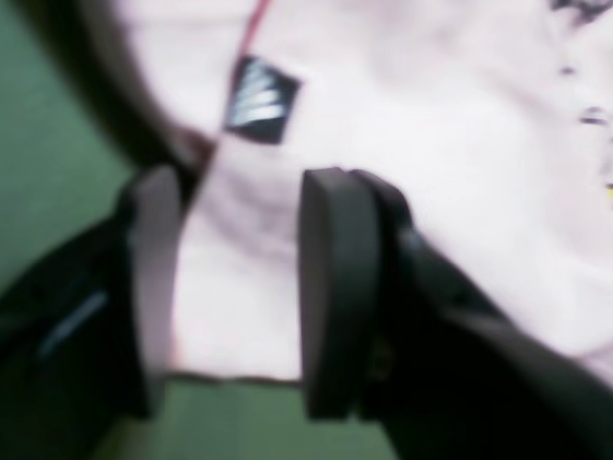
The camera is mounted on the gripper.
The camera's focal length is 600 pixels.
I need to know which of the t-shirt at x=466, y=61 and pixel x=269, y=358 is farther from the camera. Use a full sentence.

In terms of distance to the camera, between the t-shirt at x=466, y=61 and pixel x=269, y=358 the larger belongs to the t-shirt at x=466, y=61.

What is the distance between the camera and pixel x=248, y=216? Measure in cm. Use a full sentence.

Pixel x=248, y=216 appears at a camera distance of 16.7 cm.

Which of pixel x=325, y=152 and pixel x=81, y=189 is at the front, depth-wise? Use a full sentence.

For pixel x=325, y=152 versus pixel x=81, y=189, closer to the camera is pixel x=81, y=189.

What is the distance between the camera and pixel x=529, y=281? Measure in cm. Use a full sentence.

Pixel x=529, y=281 is at a depth of 22.3 cm.

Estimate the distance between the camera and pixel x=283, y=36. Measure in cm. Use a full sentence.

Pixel x=283, y=36 is at a depth of 17.3 cm.

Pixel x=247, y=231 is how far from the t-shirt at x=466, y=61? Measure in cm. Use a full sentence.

The distance from the t-shirt at x=466, y=61 to pixel x=247, y=231 is 10.2 cm.

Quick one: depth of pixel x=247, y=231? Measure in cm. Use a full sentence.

From the look of it, pixel x=247, y=231 is 16.7 cm from the camera.

